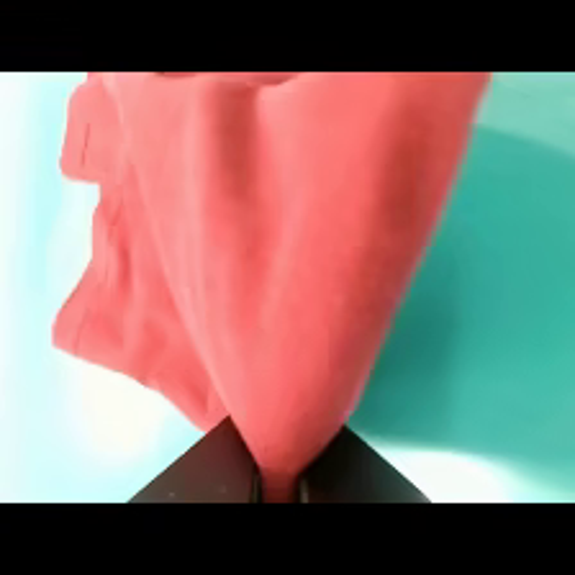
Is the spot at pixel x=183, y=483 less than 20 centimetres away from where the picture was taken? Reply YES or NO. YES
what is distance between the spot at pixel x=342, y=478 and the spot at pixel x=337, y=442 1.6 centimetres
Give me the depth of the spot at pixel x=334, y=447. 12.5 centimetres
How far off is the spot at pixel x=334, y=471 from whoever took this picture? 11.6 centimetres
